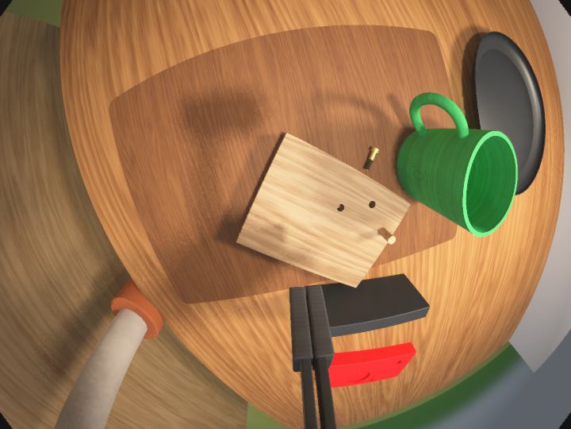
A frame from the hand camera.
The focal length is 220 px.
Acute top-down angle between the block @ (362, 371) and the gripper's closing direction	8 degrees
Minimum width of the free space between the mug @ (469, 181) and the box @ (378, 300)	100 mm
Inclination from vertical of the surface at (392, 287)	0 degrees
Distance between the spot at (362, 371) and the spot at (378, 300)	199 mm
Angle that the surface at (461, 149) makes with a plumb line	0 degrees
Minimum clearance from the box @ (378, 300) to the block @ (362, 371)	139 mm
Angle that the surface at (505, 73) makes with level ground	0 degrees
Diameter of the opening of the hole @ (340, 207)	7 mm
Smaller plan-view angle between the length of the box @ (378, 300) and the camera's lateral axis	2 degrees
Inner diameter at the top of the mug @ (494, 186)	78 mm
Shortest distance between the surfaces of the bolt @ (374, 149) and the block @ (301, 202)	5 mm
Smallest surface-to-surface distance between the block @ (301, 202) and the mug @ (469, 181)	8 mm
